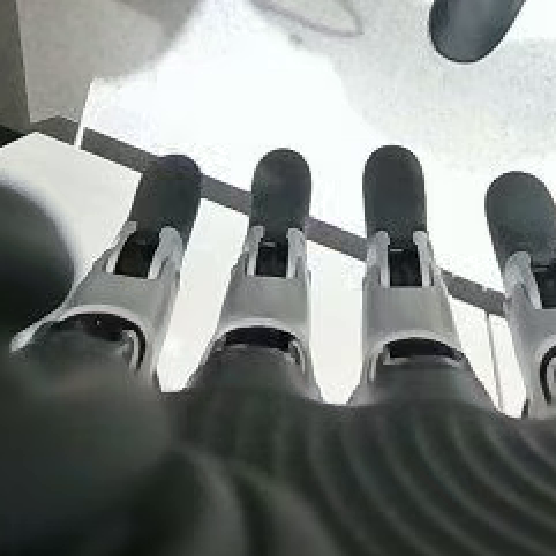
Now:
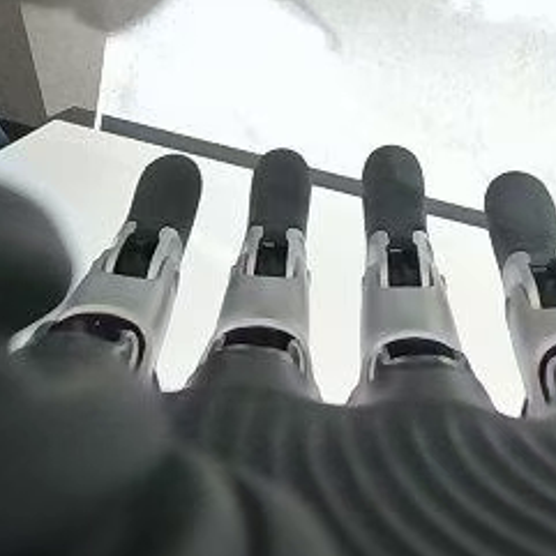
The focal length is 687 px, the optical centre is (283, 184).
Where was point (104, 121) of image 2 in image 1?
[88, 136]
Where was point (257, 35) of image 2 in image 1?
[248, 72]
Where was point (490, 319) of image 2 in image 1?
hidden
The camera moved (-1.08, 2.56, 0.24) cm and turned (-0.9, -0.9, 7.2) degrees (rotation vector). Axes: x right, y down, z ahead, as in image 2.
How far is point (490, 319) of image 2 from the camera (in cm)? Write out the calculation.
Match in image 1: hidden, so can't triangulate
Depth ~ 43.2 cm
